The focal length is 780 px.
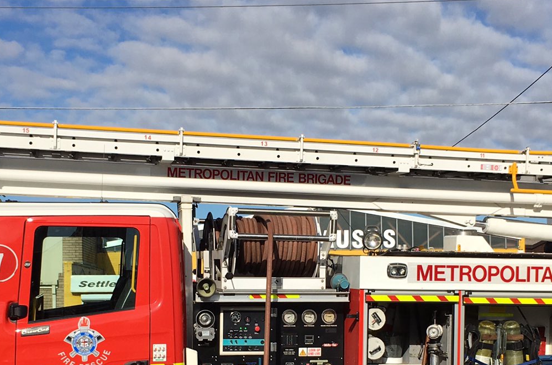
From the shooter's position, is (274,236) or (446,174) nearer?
(274,236)

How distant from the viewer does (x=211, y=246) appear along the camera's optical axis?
6.81 m

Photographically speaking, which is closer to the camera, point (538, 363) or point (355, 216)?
point (538, 363)

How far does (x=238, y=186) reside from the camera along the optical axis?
7.29 meters

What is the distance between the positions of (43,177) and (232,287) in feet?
6.54

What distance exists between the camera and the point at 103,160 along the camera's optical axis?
7.09 metres

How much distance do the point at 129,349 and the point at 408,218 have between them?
326cm

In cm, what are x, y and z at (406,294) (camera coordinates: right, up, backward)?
(111, -95, -660)

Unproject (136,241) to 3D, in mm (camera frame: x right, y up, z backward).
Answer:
(-1104, -469, -6182)

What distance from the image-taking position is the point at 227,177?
731 centimetres

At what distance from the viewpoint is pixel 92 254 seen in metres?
6.14

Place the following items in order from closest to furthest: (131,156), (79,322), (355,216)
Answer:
(79,322) < (131,156) < (355,216)

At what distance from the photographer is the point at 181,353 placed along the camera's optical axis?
6.06m

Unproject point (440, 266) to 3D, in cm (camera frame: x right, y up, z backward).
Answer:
(140, -72, -670)

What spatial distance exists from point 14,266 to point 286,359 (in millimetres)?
2322

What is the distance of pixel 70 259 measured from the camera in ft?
20.0

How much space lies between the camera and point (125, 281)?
6099 mm

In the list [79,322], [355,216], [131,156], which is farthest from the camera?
[355,216]

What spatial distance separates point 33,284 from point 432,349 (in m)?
3.41

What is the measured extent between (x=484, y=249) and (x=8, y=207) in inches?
167

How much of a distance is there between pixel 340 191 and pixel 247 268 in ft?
4.90

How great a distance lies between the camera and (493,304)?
6793 millimetres

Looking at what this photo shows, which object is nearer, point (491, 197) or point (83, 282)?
point (83, 282)
